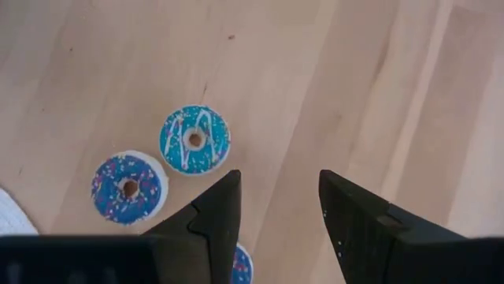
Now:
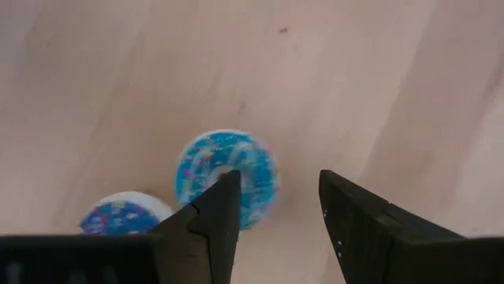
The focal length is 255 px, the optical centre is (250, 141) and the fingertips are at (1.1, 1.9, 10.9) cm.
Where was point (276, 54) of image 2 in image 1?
[227, 52]
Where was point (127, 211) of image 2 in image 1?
[128, 160]
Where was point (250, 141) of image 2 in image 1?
[209, 110]
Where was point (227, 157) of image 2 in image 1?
[194, 121]
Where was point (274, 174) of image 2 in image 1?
[226, 131]
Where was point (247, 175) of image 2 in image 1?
[207, 132]
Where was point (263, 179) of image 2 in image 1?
[218, 134]
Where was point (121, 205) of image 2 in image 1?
[124, 157]
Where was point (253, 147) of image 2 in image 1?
[211, 114]
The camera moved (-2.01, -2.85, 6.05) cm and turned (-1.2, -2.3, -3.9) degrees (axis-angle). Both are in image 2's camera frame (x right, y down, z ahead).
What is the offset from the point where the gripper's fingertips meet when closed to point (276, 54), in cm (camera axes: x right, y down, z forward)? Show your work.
Match in image 1: (227, 52)
Lens distortion: small
Without the rotation = (227, 52) rotated by (1.2, 2.3, 3.9) degrees = (243, 45)
Disparity in x = 243 - 276 = -33 px
Pixels from centre = 243 - 250 = -7 px
Depth = (focal length * move right - pixels from centre * move ahead) / disparity = (255 * (-2.01) - (-7) * 6.05) / (-33) = (-512.55 - (-42.35)) / (-33) = -470.2 / (-33) = 14.2 cm
Right of the camera = (x - centre x) * depth / focal length = (276 - 250) * 14.2 / 255 = 1.4 cm
Down from the camera = (y - centre y) * depth / focal length = (54 - 141) * 14.2 / 255 = -4.8 cm
Offset = (right, down, depth) - fingertips = (1.4, -4.8, 14.2) - (1.1, 1.9, 10.9) = (0.3, -6.7, 3.3) cm
Between the fingers? no
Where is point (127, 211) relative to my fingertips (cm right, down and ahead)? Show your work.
Match in image 1: (128, 160)
Lens distortion: small
Without the rotation = (128, 160) rotated by (1.2, 2.3, 3.9) degrees = (140, 147)
Disparity in y = 147 - 211 = -64 px
Pixels from centre = 147 - 141 = 6 px
Depth = (focal length * move down - pixels from centre * move ahead) / disparity = (255 * (-2.85) - 6 * 6.05) / (-64) = (-726.75 - 36.3) / (-64) = -763.05 / (-64) = 11.9 cm
Right of the camera = (x - centre x) * depth / focal length = (127 - 250) * 11.9 / 255 = -5.7 cm
Down from the camera = (y - centre y) * depth / focal length = (211 - 141) * 11.9 / 255 = 3.3 cm
Offset = (right, down, depth) - fingertips = (-5.7, 3.3, 11.9) - (1.1, 1.9, 10.9) = (-6.8, 1.4, 1.0) cm
Between the fingers? no
